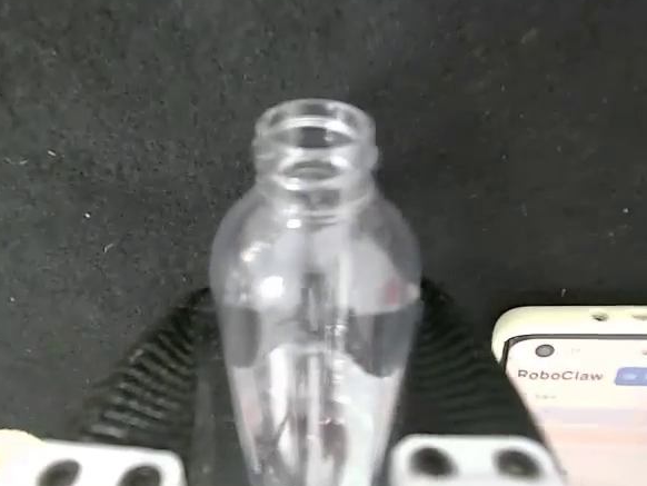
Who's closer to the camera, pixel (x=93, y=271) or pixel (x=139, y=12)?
pixel (x=139, y=12)
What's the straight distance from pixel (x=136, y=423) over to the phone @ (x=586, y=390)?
13.0 centimeters
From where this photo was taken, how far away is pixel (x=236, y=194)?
13.5 centimeters
